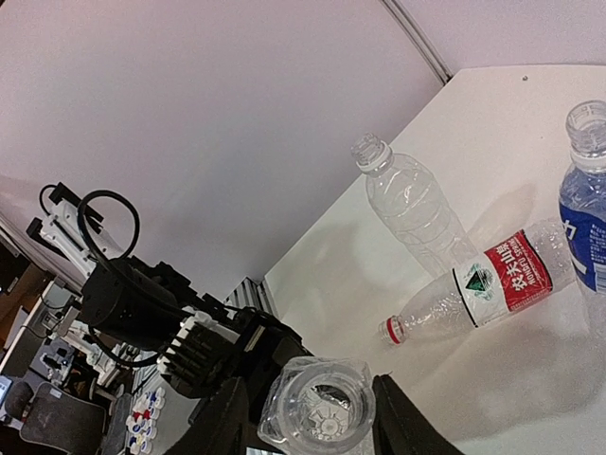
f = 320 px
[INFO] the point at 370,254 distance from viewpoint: 51 cm
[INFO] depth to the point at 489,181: 41 cm
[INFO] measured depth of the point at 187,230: 69 cm
